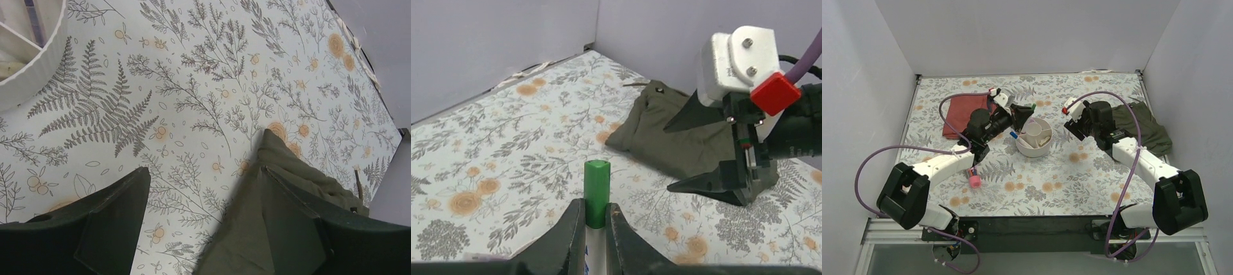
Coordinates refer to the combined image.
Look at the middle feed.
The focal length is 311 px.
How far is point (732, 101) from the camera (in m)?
0.186
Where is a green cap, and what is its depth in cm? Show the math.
Pixel: (597, 185)
Opposite edges: (595, 228), (597, 160)
Span in the image = √((597 − 595)² + (228 − 160)²) = 68 px
True span ≈ 3.3 cm
Depth = focal length × true span ÷ span in the image = 311 × 3.3 ÷ 68 = 15.1 cm
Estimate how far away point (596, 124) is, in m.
0.583
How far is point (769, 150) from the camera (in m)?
0.249
